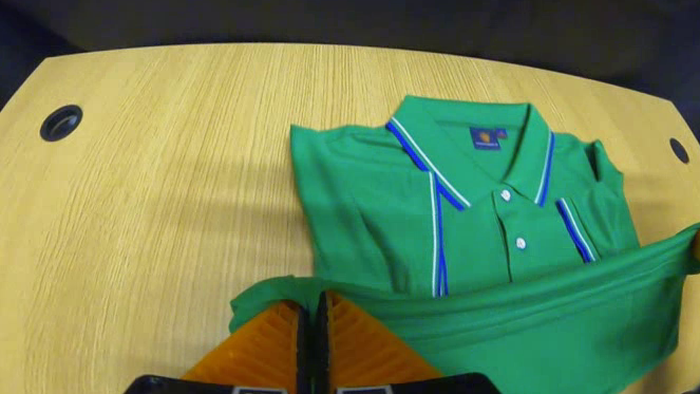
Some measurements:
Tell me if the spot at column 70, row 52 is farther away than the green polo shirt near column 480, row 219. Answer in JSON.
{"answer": true}

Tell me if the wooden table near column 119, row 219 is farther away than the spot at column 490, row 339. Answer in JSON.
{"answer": true}

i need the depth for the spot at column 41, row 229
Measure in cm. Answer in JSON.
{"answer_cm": 21.6}

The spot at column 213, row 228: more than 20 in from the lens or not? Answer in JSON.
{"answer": false}

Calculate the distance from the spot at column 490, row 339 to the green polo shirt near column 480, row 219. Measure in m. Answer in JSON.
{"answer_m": 0.110}

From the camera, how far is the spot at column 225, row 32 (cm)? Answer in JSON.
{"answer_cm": 32.0}

